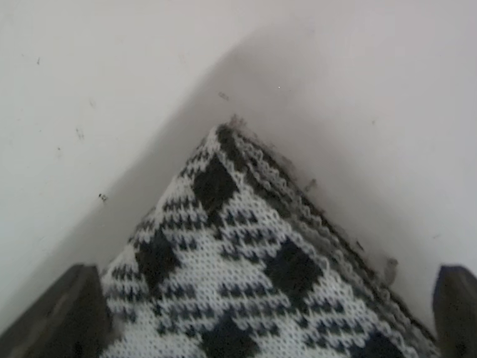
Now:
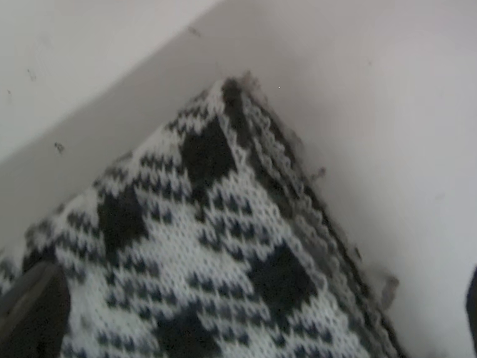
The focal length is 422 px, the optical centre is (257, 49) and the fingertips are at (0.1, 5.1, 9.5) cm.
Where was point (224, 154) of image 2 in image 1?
[227, 180]
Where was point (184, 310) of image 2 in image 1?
[222, 319]
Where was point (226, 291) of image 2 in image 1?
[251, 292]
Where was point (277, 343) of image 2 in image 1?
[301, 325]
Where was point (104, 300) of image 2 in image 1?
[155, 330]
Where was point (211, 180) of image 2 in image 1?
[220, 204]
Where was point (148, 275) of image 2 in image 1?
[186, 298]
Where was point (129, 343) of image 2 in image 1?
out of view
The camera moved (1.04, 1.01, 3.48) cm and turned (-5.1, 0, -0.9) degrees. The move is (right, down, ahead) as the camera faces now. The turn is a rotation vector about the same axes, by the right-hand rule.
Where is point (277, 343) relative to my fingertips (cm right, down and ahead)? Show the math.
In image 1: (301, 325)
Lens distortion: small, but non-square pixels can throw off triangulation
Depth ≈ 13.5 cm
Right of the camera ≈ 0.6 cm
Down from the camera ≈ 8.8 cm
From the fingertips = (right, down, depth) - fingertips = (0.6, 8.8, 13.5) - (0.1, 5.1, 9.5) = (0.5, 3.7, 4.0) cm
Between the fingers? no
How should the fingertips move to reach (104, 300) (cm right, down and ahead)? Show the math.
In image 1: (155, 330)
Lens distortion: small
Without the rotation = (155, 330) rotated by (5.1, 0, 0.9) degrees = (156, 277)
Disparity in x = 156 - 104 = 52 px
Pixels from centre = 156 - 257 = -101 px
Depth = (focal length * move right - pixels from centre * move ahead) / disparity = (422 * 1.04 - (-101) * 3.48) / 52 = (438.88 - (-351.48)) / 52 = 790.36 / 52 = 15.2 cm
Right of the camera ≈ -5.6 cm
Down from the camera ≈ 8.4 cm
From the fingertips = (right, down, depth) - fingertips = (-5.6, 8.4, 15.2) - (0.1, 5.1, 9.5) = (-5.7, 3.3, 5.7) cm
Between the fingers? no
